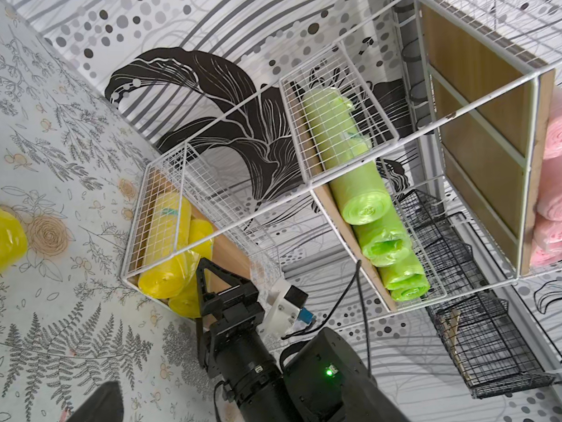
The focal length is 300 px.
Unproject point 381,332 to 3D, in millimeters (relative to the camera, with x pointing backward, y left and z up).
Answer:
(-767, -229, -268)

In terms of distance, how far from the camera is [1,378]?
0.638 feet

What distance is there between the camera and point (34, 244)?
252 millimetres

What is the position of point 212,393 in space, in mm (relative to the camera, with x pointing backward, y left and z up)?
(-410, 96, -238)

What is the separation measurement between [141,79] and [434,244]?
27.15 inches

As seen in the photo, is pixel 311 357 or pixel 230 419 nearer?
pixel 311 357

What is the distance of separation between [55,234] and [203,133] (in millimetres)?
323

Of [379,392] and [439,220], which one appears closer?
[379,392]

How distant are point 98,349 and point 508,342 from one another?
695mm

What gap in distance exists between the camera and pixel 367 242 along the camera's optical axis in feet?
1.144

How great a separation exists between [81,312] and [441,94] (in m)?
0.485

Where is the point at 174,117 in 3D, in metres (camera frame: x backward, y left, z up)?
(-0.513, 0.186, 0.152)

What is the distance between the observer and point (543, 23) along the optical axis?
1.749 ft

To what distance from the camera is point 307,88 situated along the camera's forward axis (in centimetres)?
53.5

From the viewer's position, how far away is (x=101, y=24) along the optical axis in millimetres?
392

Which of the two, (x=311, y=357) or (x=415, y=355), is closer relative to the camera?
(x=311, y=357)

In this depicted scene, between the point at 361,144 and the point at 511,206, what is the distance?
7.13 inches

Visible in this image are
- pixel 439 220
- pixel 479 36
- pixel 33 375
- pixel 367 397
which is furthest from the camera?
pixel 439 220

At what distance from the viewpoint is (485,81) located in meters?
0.309

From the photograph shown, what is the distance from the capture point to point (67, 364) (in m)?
0.242

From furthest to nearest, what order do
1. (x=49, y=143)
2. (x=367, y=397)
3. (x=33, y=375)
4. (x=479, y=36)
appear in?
(x=49, y=143), (x=479, y=36), (x=33, y=375), (x=367, y=397)

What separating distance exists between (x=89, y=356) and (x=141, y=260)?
4.37 inches

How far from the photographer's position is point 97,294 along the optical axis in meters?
0.296
